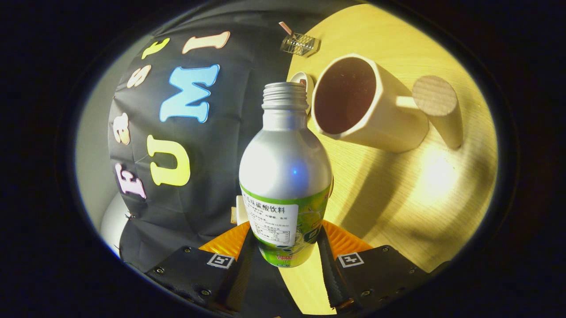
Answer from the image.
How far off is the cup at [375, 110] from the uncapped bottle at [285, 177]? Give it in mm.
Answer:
74 mm
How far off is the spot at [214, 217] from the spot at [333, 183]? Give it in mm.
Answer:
746 mm
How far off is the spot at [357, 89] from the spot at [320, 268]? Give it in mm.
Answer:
386 mm
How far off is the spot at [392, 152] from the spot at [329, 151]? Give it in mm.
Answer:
137 mm
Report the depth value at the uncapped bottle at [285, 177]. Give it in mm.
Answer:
73 mm
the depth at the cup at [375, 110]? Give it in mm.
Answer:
75 mm
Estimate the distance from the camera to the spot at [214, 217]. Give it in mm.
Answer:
710 mm
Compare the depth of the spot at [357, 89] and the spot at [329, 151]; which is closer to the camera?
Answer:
the spot at [357, 89]
